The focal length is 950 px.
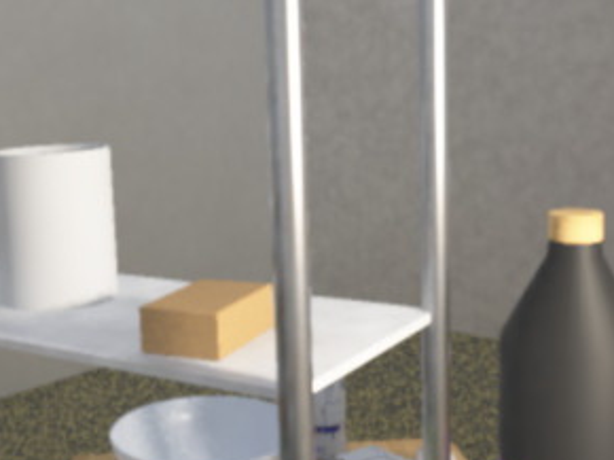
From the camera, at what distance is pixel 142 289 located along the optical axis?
69.5 centimetres

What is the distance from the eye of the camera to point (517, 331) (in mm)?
602

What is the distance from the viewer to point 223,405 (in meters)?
1.019

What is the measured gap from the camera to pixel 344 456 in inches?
36.45

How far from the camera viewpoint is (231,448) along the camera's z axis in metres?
0.999
